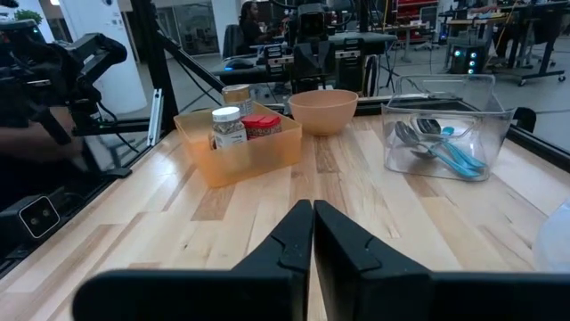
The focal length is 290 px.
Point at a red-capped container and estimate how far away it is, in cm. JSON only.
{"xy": [262, 125], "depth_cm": 48.1}
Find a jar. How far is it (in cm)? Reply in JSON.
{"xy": [228, 127], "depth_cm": 46.5}
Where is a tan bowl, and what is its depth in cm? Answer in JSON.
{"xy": [323, 108], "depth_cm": 56.4}
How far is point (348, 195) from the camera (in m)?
0.41
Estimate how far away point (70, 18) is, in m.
2.60
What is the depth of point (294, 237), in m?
0.07
